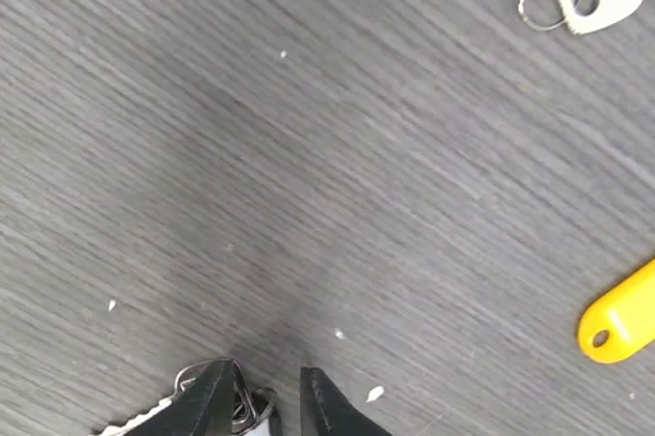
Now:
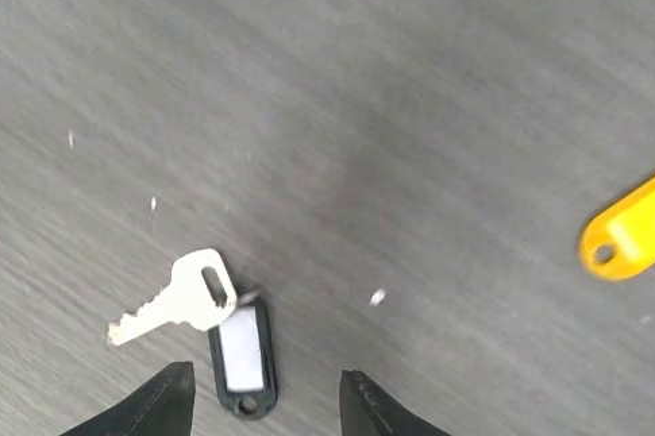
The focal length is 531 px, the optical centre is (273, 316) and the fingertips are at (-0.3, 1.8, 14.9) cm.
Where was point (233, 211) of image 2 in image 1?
[212, 310]
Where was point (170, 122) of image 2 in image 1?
[130, 209]
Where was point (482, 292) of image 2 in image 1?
[482, 380]
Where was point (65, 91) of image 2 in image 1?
out of view
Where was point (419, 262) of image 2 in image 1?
[419, 354]
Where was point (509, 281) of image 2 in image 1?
[509, 368]
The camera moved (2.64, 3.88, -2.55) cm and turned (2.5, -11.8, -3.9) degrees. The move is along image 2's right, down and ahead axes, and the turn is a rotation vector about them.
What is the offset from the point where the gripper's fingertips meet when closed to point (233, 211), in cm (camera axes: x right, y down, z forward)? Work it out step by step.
Same point in image 1: (212, 310)
Lens distortion: small
With the camera's turn undone = (212, 310) rotated by (-2.5, 11.8, 3.9) degrees = (321, 333)
Parallax in y = 333 − 211 = 122 px
Pixels from centre = 333 − 316 = 17 px
Depth = (focal length × move down − pixels from centre × move ahead) / parallax = (531 × 3.88 − 17 × (-2.55)) / 122 = (2060.28 − (-43.35)) / 122 = 2103.63 / 122 = 17.2 cm
Right of the camera = (x − centre x) × depth / focal length = (233 − 273) × 17.2 / 531 = -1.3 cm
Down from the camera = (y − centre y) × depth / focal length = (211 − 316) × 17.2 / 531 = -3.4 cm
From the fingertips = (right, down, depth) − fingertips = (-1.3, -3.4, 17.2) − (-0.3, 1.8, 14.9) = (-1.0, -5.2, 2.3) cm
Between the fingers? no
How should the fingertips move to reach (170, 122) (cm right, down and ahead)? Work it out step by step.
Same point in image 1: (130, 209)
Lens distortion: small
With the camera's turn undone = (130, 209) rotated by (-2.5, 11.8, 3.9) degrees = (250, 230)
Parallax in y = 230 − 122 = 108 px
Pixels from centre = 230 − 316 = -86 px
Depth = (focal length × move down − pixels from centre × move ahead) / parallax = (531 × 3.88 − (-86) × (-2.55)) / 108 = (2060.28 − 219.3) / 108 = 1840.98 / 108 = 17.0 cm
Right of the camera = (x − centre x) × depth / focal length = (170 − 273) × 17.0 / 531 = -3.3 cm
Down from the camera = (y − centre y) × depth / focal length = (122 − 316) × 17.0 / 531 = -6.2 cm
From the fingertips = (right, down, depth) − fingertips = (-3.3, -6.2, 17.0) − (-0.3, 1.8, 14.9) = (-3.0, -8.0, 2.1) cm
Between the fingers? no
